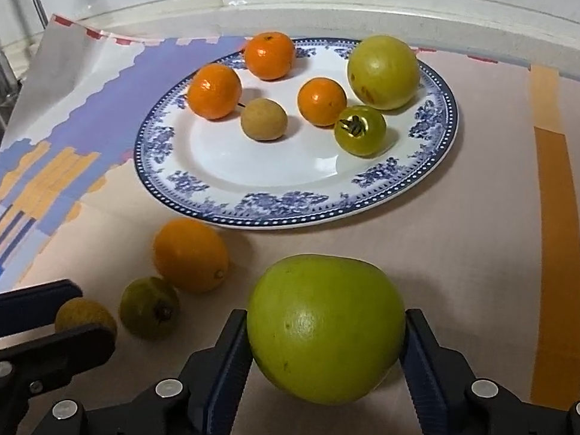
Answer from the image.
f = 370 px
For which would a laser rangefinder at the camera measure a longer light flight time: the large green fruit seen at (x=325, y=320) or the big green fruit seen at (x=381, y=64)?
Answer: The big green fruit.
Dragging the plate seen at (x=199, y=166) to the right in the image: away from the centre or toward the centre?
Answer: Toward the centre.
In a top-to-bottom list of what's in the photo, would the big green fruit seen at (x=381, y=64) be placed after the large green fruit seen at (x=325, y=320)?
Answer: No.
If the big green fruit seen at (x=381, y=64) were pushed directly away from the centre of the photo, which way would it move in the image, right or left?
Answer: Right.
